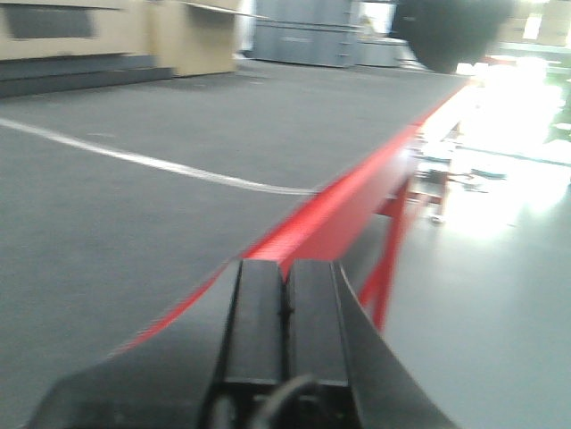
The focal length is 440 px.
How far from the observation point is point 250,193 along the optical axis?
0.576 meters

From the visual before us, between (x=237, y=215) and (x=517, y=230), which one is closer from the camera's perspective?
(x=237, y=215)

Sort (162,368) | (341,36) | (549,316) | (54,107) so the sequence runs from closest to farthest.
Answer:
(162,368), (54,107), (549,316), (341,36)

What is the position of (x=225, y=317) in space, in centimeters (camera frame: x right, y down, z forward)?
(-1.0, 2.5, 9.0)

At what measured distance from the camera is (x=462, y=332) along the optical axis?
147.7cm

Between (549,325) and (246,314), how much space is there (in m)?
1.788

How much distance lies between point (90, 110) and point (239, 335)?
987 mm

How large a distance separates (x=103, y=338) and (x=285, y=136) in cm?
61.0

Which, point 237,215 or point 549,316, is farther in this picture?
point 549,316

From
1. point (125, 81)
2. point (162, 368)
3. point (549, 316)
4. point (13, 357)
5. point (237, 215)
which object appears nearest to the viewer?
point (162, 368)

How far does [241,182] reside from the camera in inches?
24.00

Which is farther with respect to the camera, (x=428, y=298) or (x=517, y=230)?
(x=517, y=230)

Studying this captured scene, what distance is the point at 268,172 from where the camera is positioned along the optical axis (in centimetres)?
66.2

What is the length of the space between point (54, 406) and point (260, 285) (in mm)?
55

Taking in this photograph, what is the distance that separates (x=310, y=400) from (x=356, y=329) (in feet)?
0.070

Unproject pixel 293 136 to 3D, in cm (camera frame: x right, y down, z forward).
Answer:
(3.3, -11.4, 86.7)

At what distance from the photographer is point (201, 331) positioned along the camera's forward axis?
0.085m

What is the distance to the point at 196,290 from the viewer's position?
1.160ft

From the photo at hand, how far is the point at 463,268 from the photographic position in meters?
1.886

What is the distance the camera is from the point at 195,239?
453 millimetres

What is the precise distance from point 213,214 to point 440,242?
1815 mm

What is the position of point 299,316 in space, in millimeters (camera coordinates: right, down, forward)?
(5, 26, 92)

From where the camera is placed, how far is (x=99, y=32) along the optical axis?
3.871 feet
